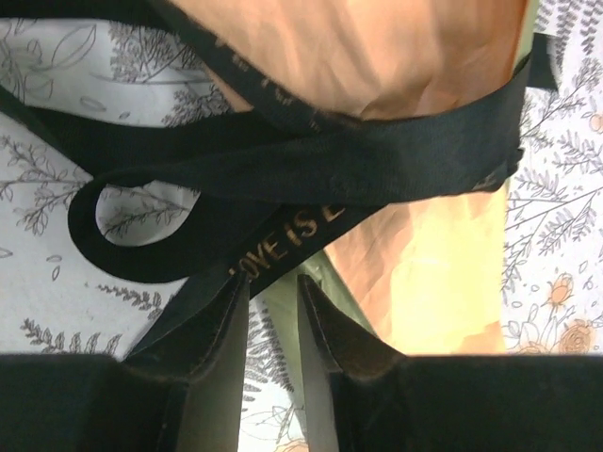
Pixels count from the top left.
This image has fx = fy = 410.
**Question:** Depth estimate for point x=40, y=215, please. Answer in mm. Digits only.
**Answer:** 140

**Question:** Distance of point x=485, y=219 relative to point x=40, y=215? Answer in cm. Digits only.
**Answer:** 15.9

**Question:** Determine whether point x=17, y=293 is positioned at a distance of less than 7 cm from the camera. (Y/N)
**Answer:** N

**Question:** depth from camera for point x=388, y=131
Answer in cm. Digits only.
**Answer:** 10.9

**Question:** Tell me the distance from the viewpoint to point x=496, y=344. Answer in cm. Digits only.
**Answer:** 17.7

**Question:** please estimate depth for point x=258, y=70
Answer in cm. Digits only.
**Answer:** 11.1

